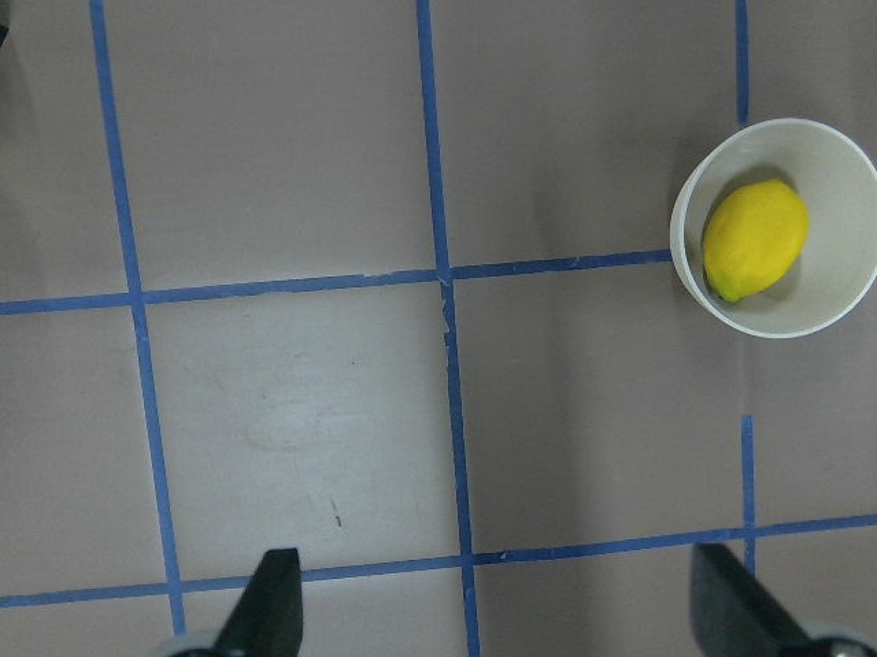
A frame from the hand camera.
Reaching the lemon @ x=757, y=232 means the fingers travel 20.6 centimetres right, 9.4 centimetres up and 29.9 centimetres forward.
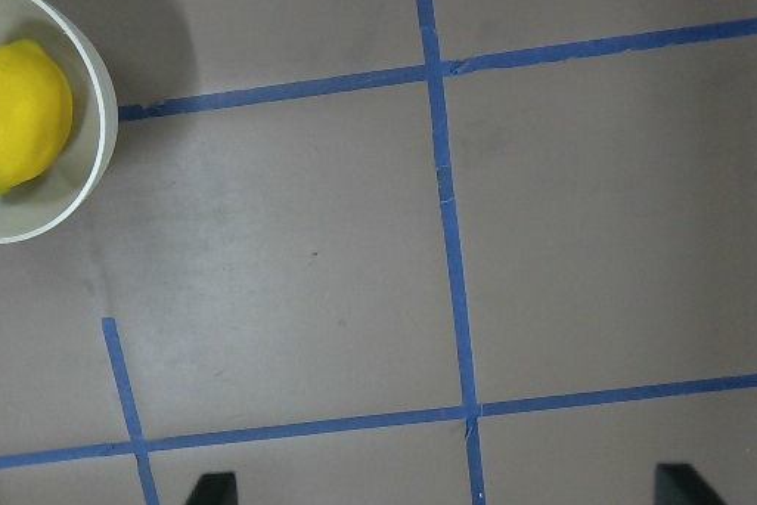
Reaching the lemon @ x=9, y=107 means the fingers travel 22.8 centimetres left, 10.5 centimetres up and 23.8 centimetres forward.
